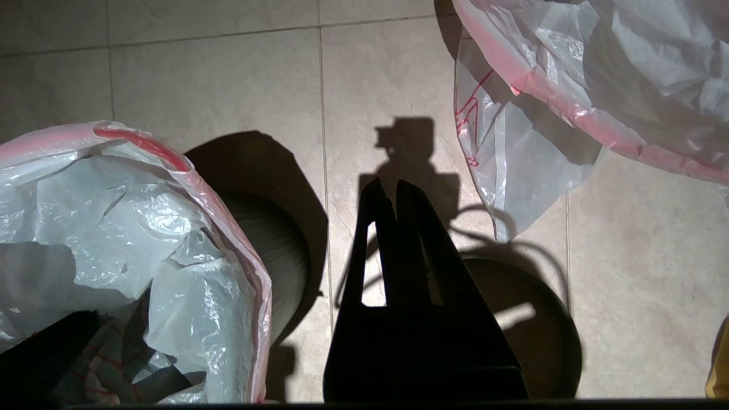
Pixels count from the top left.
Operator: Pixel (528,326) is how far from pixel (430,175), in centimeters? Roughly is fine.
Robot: 23 cm
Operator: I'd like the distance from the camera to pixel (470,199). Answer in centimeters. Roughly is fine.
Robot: 47 cm or so.
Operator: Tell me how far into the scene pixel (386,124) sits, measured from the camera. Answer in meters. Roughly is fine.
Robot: 0.48 m from the camera.
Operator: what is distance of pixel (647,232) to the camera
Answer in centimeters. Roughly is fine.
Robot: 44 cm or so.
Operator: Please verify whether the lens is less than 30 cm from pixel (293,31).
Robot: No
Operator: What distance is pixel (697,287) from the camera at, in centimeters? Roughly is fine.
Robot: Roughly 44 cm from the viewpoint.
